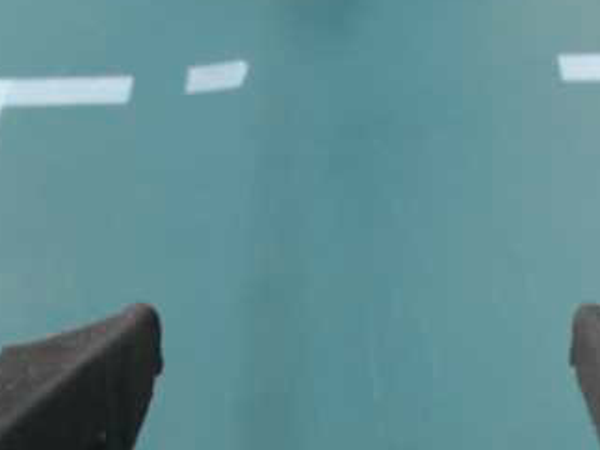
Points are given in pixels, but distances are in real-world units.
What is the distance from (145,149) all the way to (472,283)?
156 mm

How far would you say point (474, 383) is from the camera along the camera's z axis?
41.7 centimetres

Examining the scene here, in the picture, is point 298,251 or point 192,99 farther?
point 192,99

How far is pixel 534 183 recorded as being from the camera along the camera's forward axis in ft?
1.600

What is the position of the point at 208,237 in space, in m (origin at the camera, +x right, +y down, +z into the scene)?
(-0.036, 0.005, 0.478)

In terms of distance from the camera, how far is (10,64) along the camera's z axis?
56.8 cm

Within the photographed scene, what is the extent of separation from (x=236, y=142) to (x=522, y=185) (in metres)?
0.123

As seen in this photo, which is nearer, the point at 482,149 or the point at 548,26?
the point at 482,149

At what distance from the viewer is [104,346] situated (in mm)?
132

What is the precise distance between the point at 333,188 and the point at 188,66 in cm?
10.8

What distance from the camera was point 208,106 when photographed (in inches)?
21.09

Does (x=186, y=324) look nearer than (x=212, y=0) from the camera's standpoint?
Yes

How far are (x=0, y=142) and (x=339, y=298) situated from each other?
17.6 cm

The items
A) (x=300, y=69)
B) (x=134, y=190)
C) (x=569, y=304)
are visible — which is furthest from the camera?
(x=300, y=69)

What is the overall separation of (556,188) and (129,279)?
0.174m

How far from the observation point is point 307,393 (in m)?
0.420

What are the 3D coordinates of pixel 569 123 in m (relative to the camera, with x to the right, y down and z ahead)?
(0.114, -0.043, 0.511)

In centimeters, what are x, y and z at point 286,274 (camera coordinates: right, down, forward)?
(-0.5, 1.9, 46.1)

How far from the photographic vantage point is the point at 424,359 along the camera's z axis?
426mm

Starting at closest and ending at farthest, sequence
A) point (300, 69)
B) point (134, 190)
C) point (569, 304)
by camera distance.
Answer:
1. point (569, 304)
2. point (134, 190)
3. point (300, 69)

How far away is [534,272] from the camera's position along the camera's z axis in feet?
1.486

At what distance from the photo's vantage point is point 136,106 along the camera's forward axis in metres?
0.539

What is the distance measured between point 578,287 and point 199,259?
0.476 feet
